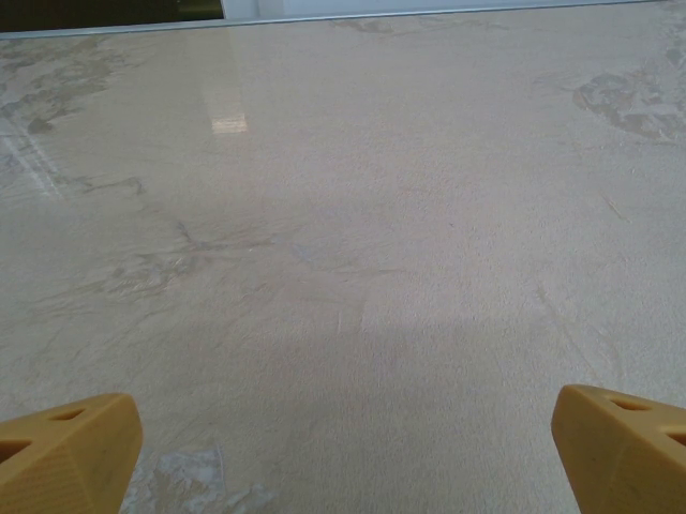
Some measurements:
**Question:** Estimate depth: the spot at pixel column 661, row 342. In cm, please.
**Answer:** Around 17.2cm.

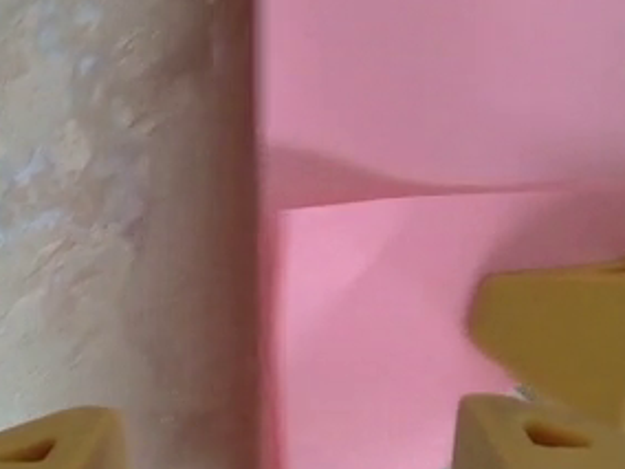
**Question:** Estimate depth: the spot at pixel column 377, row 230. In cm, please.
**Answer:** Around 18.2cm.

